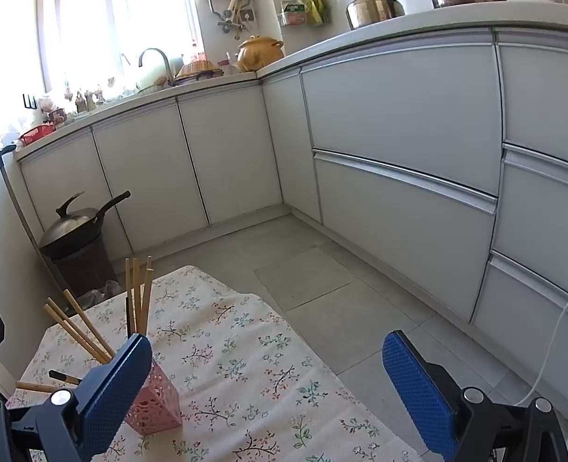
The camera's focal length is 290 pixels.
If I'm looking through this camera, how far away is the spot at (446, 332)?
approximately 67.9cm

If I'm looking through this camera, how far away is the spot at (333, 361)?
approximately 68.1cm

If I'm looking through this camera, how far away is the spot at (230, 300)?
approximately 55.2cm

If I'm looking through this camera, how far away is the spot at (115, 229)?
approximately 119.5cm

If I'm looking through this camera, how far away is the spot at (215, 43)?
approximately 155.3cm

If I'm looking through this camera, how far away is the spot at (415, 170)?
approximately 64.1cm

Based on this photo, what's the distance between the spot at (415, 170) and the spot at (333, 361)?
approximately 52.1cm

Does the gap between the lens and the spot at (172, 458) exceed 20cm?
yep

